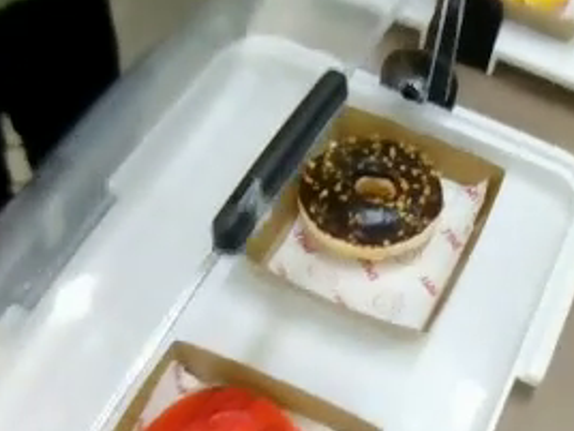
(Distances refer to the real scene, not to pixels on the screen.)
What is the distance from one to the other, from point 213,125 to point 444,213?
22.6cm

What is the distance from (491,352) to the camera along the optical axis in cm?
45.5

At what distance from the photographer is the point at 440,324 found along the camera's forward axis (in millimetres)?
467

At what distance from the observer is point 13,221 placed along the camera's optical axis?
1.090 feet

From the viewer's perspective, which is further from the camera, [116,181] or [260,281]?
[260,281]

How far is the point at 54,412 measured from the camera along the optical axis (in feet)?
0.825

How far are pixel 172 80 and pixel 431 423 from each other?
23.7 centimetres

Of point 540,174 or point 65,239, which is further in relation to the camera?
point 540,174

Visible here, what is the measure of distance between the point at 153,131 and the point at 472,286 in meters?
0.239

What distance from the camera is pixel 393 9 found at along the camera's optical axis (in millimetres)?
366

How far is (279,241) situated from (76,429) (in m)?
0.260

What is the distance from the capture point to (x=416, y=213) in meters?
0.476

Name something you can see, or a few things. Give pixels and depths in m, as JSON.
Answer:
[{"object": "white paper", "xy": [354, 266], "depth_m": 0.488}]

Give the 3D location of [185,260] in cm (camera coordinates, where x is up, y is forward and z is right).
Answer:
(-1.6, 28.3, -3.7)

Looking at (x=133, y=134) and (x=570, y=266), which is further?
(x=570, y=266)

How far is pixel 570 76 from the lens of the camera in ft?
1.879

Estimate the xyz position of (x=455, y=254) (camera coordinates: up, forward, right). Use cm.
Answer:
(-2.4, 49.5, 10.9)

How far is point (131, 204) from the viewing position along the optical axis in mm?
316
